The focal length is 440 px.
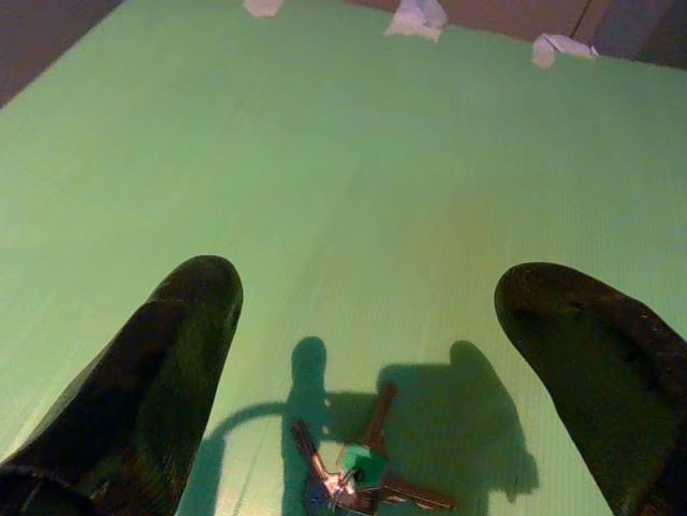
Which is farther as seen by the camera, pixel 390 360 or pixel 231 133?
pixel 231 133

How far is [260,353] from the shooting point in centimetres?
18.7

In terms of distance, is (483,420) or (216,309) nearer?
(216,309)

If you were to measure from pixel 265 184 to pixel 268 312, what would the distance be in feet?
0.266

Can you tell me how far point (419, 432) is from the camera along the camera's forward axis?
0.170 m

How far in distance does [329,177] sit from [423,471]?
0.518ft

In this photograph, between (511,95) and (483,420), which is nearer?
(483,420)

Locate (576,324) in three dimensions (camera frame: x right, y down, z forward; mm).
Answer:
(42, 13, 77)

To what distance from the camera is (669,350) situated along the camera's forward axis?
0.065 meters

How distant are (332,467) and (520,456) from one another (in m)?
0.073

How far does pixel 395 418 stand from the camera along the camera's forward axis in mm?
173

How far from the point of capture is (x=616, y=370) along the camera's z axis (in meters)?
0.069

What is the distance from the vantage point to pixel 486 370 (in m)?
0.187

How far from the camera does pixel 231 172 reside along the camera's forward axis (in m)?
0.250

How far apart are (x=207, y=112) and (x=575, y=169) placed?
0.774 ft

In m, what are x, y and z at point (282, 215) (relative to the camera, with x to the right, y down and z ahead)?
(-0.031, -0.020, 0.232)

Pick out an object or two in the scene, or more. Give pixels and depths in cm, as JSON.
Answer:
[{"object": "keys", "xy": [361, 479], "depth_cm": 15.6}]

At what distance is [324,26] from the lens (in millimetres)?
352
